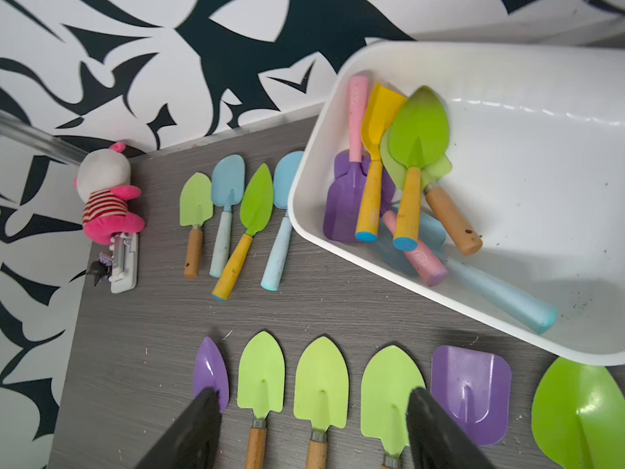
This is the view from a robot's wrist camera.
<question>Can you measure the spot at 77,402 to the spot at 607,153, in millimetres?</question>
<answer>Approximately 915 millimetres.</answer>
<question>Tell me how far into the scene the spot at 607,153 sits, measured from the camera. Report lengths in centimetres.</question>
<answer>Approximately 28.9 centimetres.</answer>
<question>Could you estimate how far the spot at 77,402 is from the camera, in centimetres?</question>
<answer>Approximately 59.1 centimetres.</answer>
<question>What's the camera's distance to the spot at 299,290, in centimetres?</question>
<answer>Approximately 42.3 centimetres.</answer>
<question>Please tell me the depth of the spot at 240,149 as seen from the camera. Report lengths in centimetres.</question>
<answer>Approximately 54.5 centimetres.</answer>
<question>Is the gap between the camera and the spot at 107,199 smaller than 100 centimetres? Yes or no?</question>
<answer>Yes.</answer>
